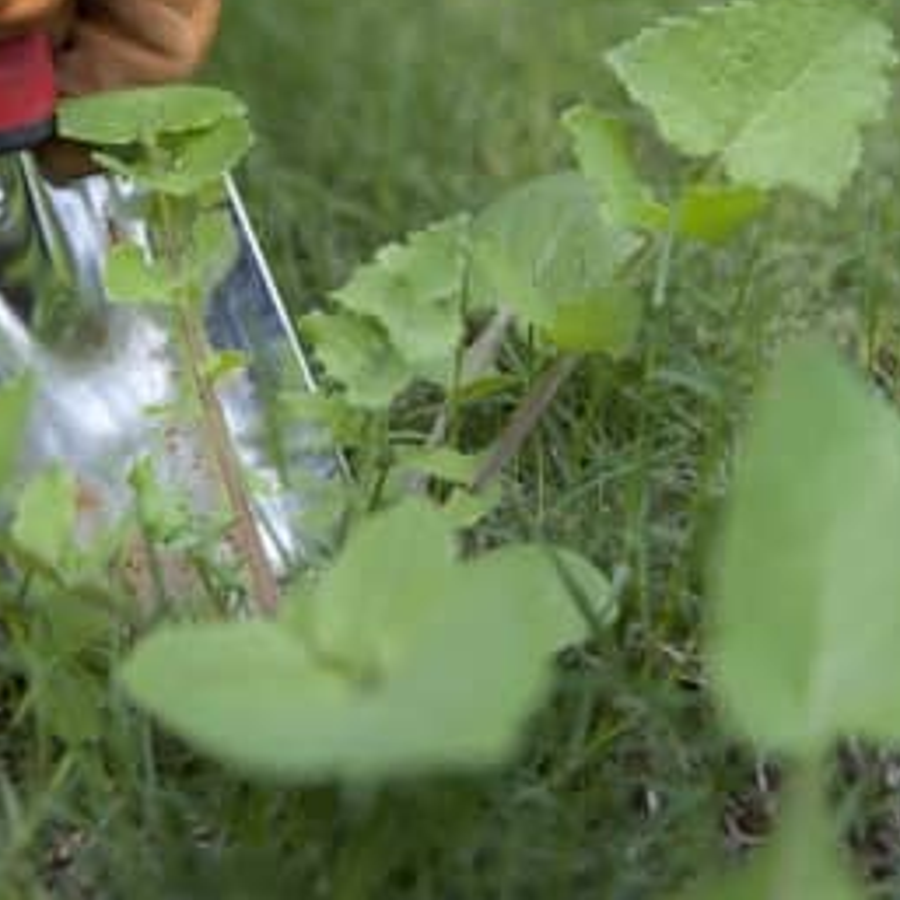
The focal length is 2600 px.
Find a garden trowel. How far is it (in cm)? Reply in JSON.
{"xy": [1, 117], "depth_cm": 53.0}
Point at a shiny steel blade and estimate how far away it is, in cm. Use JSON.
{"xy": [103, 348], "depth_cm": 55.5}
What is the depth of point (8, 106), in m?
0.530
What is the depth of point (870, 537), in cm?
40.3
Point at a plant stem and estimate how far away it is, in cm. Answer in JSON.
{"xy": [215, 421], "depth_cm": 49.1}
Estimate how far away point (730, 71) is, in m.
0.486
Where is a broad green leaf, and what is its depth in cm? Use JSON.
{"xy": [369, 660], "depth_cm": 40.0}
